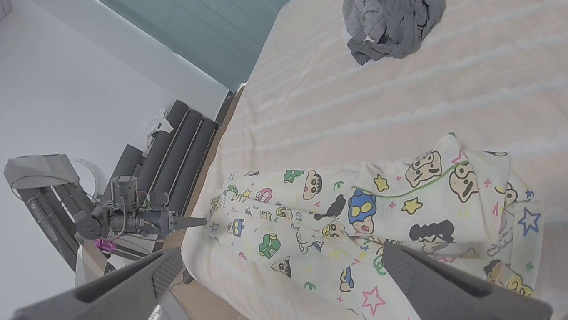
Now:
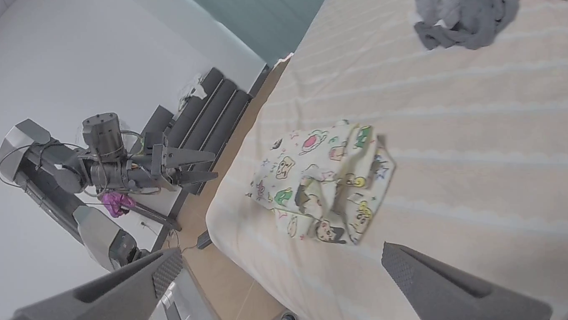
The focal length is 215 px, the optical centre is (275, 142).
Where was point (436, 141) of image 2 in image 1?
[369, 154]
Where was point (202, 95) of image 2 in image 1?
[169, 129]
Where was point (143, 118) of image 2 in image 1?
[114, 160]
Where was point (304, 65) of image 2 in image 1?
[256, 92]
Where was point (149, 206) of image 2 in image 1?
[131, 248]
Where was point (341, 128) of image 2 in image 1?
[288, 151]
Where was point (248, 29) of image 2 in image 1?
[207, 58]
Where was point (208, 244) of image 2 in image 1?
[191, 278]
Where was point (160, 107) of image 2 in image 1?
[128, 146]
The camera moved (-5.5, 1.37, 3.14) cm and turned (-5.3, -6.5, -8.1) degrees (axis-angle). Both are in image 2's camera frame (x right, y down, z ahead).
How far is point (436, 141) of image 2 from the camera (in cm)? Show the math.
Same point in image 1: (369, 154)
Lens distortion: too large to triangulate
Depth by eye ≈ 26.9 cm
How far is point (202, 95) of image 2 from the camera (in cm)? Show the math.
Same point in image 1: (169, 129)
Lens distortion: too large to triangulate
Depth by eye ≈ 202.4 cm
